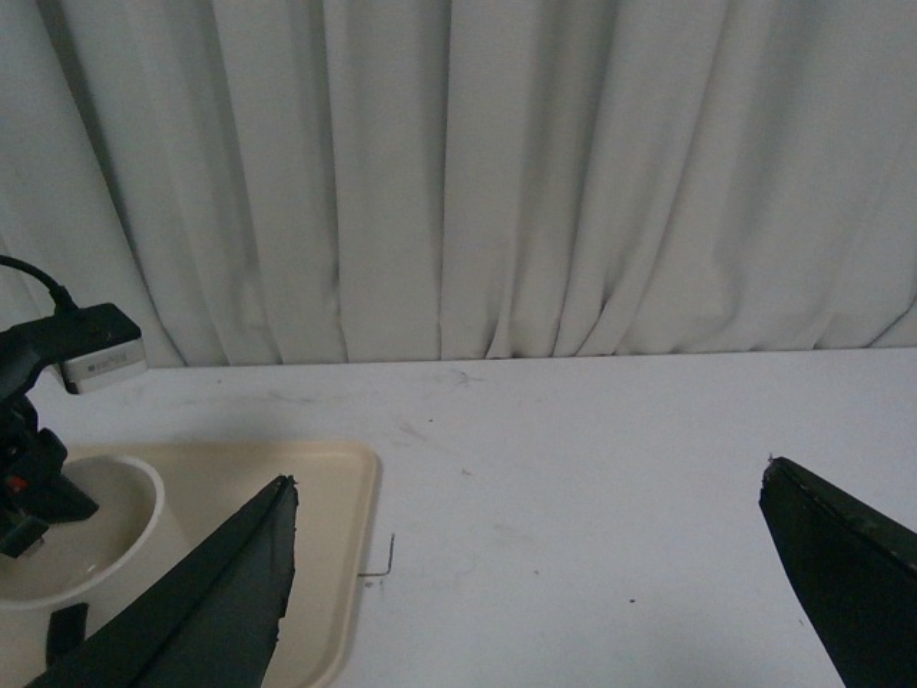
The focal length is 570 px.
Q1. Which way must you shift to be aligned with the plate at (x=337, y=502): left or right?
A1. left

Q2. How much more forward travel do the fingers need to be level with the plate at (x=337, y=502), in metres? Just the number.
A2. 0.249

